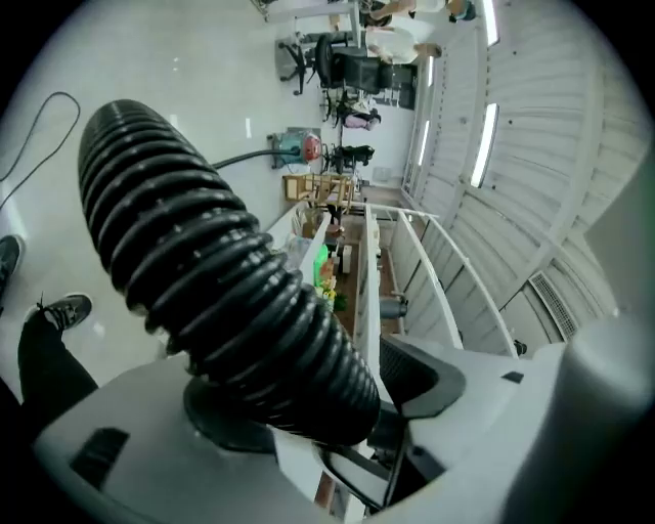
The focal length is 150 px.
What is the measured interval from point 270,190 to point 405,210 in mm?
1696

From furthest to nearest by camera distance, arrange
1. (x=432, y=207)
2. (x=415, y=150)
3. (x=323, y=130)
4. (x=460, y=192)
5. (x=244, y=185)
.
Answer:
(x=415, y=150), (x=432, y=207), (x=323, y=130), (x=460, y=192), (x=244, y=185)

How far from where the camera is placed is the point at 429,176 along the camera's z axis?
150.93 inches

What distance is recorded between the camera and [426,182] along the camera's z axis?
159.33 inches

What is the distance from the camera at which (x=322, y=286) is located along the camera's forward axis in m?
1.239

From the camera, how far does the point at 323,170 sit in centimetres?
333.6

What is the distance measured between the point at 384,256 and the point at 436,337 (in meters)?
1.530

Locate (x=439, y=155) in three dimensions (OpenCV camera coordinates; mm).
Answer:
(2965, -2843, 3146)

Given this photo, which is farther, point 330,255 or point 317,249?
point 330,255

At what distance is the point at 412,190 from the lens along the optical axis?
482.1 cm

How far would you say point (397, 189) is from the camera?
5.650m

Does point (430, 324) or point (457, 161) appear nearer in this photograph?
point (430, 324)

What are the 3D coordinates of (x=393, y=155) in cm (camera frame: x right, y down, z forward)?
(246.6, -404.7, 499.0)

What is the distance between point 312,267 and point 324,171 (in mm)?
3191

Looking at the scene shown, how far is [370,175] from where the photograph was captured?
18.541 ft

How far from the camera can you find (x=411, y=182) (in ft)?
15.686

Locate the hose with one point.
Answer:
(205, 276)

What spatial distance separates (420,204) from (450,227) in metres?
2.140
